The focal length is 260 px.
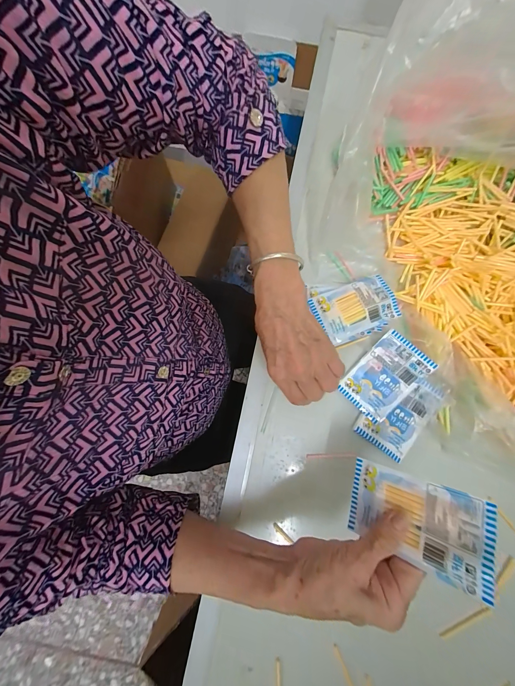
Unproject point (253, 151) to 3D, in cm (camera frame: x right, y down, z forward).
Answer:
(-0.3, -17.1, 23.1)

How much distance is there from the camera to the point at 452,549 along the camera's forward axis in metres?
0.19

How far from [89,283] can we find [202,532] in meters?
0.26

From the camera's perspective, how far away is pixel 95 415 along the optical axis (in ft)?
0.73

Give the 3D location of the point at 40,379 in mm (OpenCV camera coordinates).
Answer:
(-130, 22, 156)

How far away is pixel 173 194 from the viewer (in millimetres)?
804

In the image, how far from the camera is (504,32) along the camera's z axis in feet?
0.83

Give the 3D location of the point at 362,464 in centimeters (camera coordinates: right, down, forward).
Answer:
(10.4, 12.1, 25.6)

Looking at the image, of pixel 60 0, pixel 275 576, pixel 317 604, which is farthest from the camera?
pixel 275 576

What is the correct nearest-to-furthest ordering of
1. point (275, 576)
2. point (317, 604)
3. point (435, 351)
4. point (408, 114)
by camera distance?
point (317, 604) → point (275, 576) → point (435, 351) → point (408, 114)

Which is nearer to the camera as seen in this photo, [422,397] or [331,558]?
[331,558]

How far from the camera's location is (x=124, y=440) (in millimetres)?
239

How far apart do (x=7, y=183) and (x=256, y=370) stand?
26.8cm

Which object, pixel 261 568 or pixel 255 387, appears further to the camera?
pixel 255 387

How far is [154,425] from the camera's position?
0.870 ft

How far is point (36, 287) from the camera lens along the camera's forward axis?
0.16m

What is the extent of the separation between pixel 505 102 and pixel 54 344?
51.8 centimetres

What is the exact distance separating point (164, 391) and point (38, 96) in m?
0.23

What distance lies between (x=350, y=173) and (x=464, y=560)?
0.36 m

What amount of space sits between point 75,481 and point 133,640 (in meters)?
1.05

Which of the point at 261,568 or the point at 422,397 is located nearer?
the point at 261,568

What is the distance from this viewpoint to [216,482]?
2.944 ft

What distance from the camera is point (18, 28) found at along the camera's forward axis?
0.12 m
